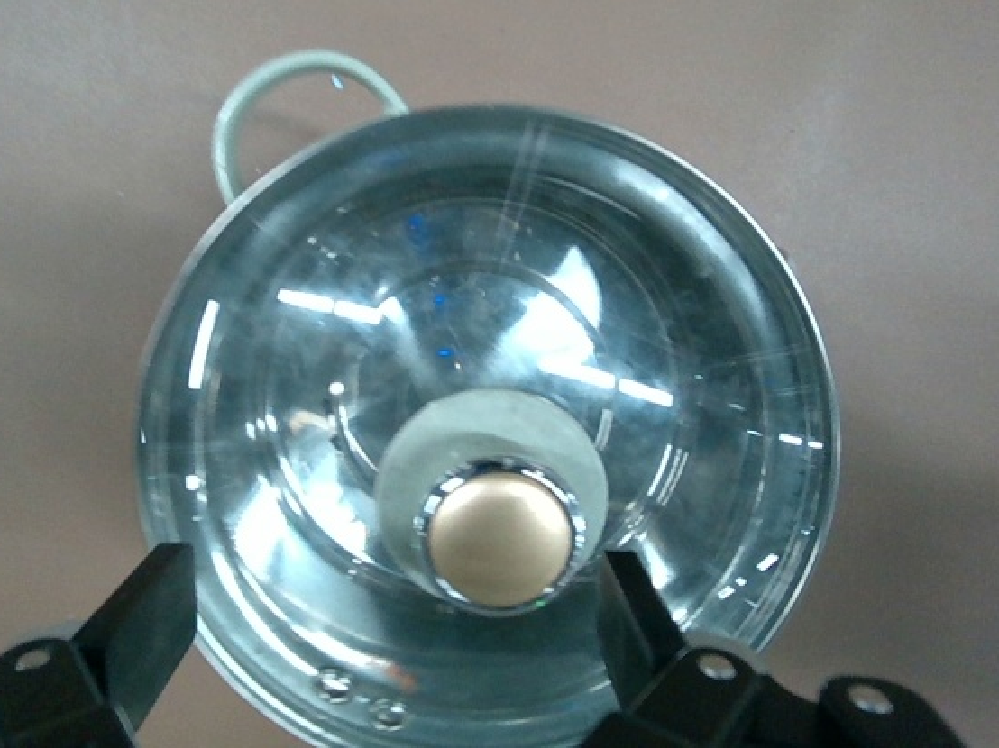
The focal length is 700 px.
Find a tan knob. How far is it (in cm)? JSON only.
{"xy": [498, 530], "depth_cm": 18.4}
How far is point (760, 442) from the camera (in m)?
0.258
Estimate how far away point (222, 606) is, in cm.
24.7
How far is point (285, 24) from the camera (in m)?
0.353
